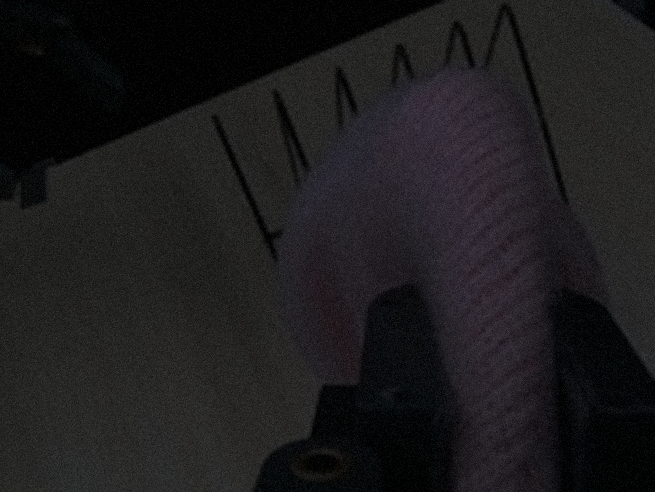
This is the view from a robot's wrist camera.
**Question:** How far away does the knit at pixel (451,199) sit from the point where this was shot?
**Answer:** 8.9cm

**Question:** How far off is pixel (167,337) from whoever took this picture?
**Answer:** 51.3cm

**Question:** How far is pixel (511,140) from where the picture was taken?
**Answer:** 9.1cm

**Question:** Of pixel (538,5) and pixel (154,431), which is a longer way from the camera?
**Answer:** pixel (538,5)

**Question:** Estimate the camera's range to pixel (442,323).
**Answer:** 8.7cm

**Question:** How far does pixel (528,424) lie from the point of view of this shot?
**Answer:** 7.8cm

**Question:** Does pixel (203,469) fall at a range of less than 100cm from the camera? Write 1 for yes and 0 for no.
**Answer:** 1

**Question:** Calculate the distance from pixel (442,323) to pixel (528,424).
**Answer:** 1.5cm

